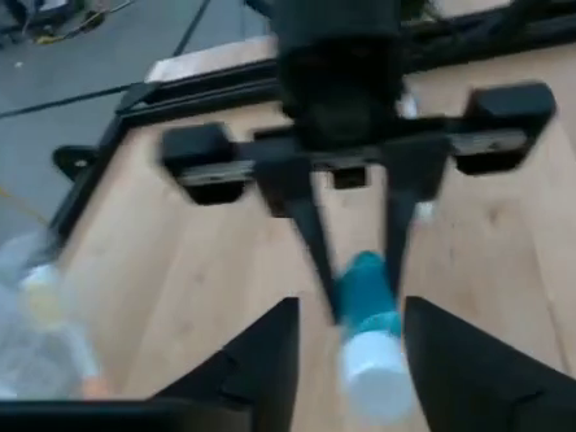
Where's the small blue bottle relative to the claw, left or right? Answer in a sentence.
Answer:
Measured against the claw, the small blue bottle lies right.
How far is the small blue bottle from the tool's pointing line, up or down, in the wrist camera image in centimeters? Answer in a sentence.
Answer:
The TCP, moving up or down in the tool frame to center on the small blue bottle, needs to go 3.2 centimetres down.
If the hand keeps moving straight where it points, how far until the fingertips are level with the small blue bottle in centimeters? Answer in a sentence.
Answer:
Along the gripper's pointing direction, the small blue bottle lies ahead of the fingertips by 0.9 centimetres.
